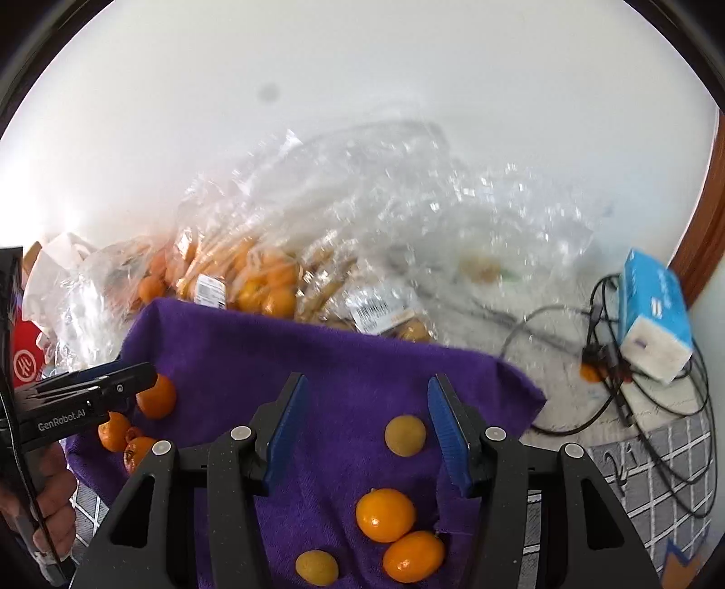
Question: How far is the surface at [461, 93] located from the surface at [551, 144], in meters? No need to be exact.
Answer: Roughly 0.10 m

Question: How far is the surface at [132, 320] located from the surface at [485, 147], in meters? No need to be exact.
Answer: Roughly 0.43 m

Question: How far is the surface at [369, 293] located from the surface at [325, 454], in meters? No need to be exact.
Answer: Roughly 0.12 m

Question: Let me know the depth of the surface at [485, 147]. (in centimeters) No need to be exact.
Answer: Roughly 22 cm

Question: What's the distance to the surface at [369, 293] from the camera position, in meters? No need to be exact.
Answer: Roughly 0.22 m

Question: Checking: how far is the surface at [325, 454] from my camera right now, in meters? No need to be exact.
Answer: Roughly 0.17 m

